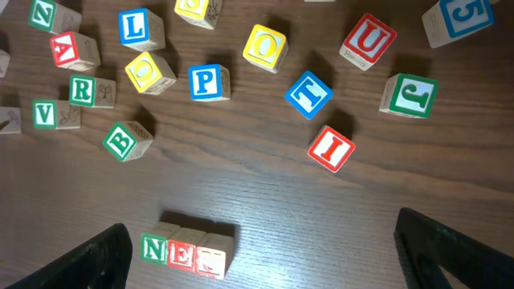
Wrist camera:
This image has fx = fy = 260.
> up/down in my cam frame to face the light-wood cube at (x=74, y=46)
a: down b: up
b
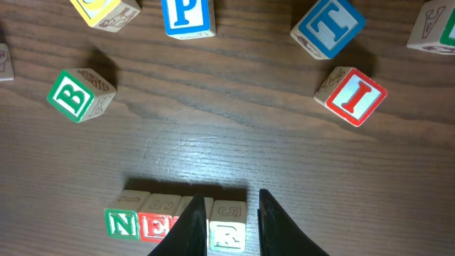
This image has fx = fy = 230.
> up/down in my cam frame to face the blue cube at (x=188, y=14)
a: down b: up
b
